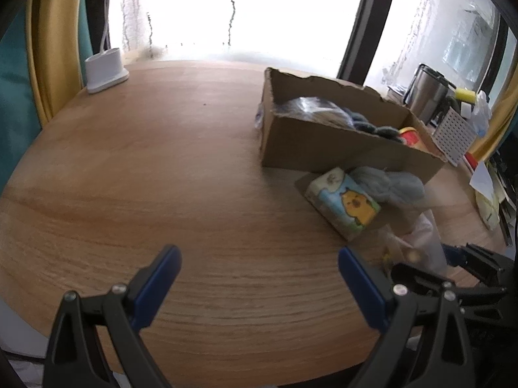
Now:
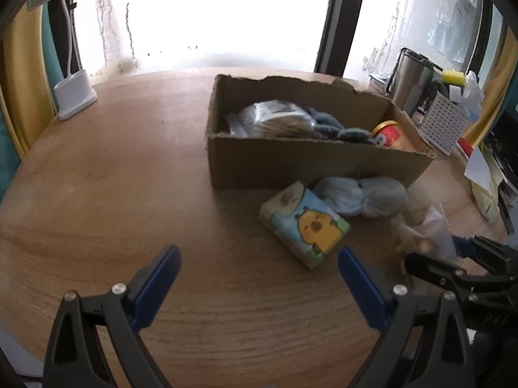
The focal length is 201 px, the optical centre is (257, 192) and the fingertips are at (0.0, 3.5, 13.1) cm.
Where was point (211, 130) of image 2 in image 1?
[273, 111]
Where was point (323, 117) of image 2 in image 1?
[359, 117]
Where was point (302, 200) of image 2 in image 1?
[343, 181]
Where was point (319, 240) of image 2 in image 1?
[359, 215]
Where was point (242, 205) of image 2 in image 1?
[289, 183]
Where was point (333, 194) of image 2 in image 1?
[367, 180]
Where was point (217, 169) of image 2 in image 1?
[274, 146]
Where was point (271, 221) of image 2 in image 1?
[318, 197]
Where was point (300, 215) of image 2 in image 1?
[343, 193]
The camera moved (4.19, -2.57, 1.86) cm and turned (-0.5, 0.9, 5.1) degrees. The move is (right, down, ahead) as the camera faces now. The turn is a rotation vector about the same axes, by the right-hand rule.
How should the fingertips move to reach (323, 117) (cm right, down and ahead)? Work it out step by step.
Same point in image 1: (359, 117)
Lens distortion: too large to triangulate
Depth by eye ≈ 19.8 cm
Right of the camera ≈ 7.2 cm
Down from the camera ≈ -8.1 cm
From the fingertips = (right, down, depth) - fingertips = (7.2, -8.1, 19.8) - (0.0, 3.5, 13.1) = (7.2, -11.6, 6.7) cm
Would closing now pinch that exact spot? no
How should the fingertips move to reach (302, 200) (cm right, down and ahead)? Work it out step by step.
Same point in image 1: (343, 181)
Lens distortion: too large to triangulate
Depth by eye ≈ 16.4 cm
Right of the camera = (x - centre x) × depth / focal length = (302 - 257) × 16.4 / 201 = 3.7 cm
Down from the camera = (y - centre y) × depth / focal length = (200 - 192) × 16.4 / 201 = 0.7 cm
From the fingertips = (right, down, depth) - fingertips = (3.7, 0.7, 16.4) - (0.0, 3.5, 13.1) = (3.7, -2.8, 3.3) cm
Would closing now pinch that exact spot? no
